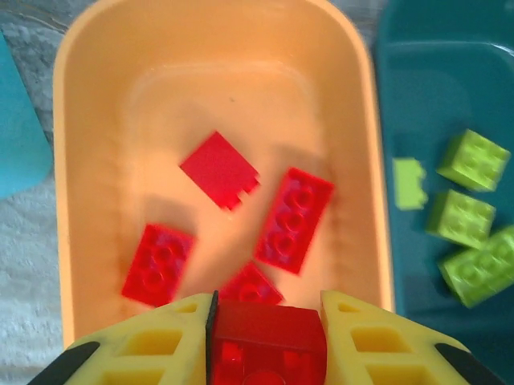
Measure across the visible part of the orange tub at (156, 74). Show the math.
Actual span: about 16.4 cm
Edge pixels: (56, 174), (380, 148)
Span in the image = sqrt((380 - 56)^2 + (174 - 148)^2) = 325 px
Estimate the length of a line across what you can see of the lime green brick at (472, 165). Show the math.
Actual span: about 3.5 cm
Edge pixels: (463, 185), (486, 139)
Span in the image = sqrt((486 - 463)^2 + (185 - 139)^2) = 51 px
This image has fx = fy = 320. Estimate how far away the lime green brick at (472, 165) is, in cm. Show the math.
Depth = focal length * actual span / span in the image = 320 * 3.5 / 51 = 22.0 cm
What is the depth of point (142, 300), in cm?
19.1
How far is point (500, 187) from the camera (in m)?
0.238
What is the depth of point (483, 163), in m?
0.218
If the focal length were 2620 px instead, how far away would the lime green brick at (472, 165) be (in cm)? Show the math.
Depth = focal length * actual span / span in the image = 2620 * 3.5 / 51 = 179.8 cm
